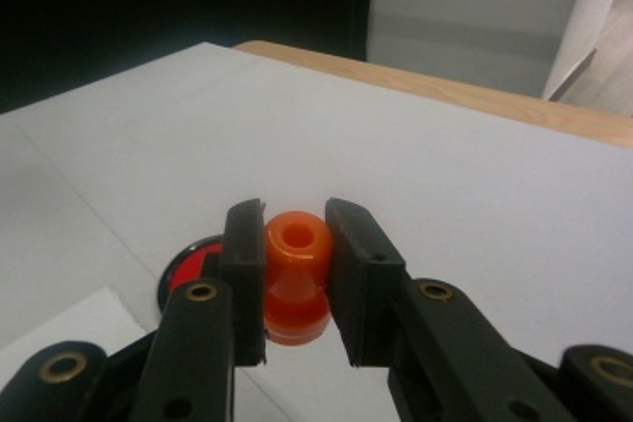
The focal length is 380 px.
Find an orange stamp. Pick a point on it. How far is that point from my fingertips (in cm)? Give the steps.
Where the fingertips would meet: pixel (291, 232), depth: about 11.2 cm
Orange stamp: pixel (294, 278), depth: about 9.2 cm
Forward = object depth - fingertip depth = 9.2 - 11.2 = -2.0 cm
Right of the fingertips: about -0.1 cm
Down from the fingertips: about 1.0 cm
Straight-line distance = sqrt(forward^2 + right^2 + down^2) = sqrt((-2.0)^2 + (-0.1)^2 + 1.0^2) = 2.2 cm
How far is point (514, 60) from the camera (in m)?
1.319
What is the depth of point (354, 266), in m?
0.078
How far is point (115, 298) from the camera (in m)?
0.216
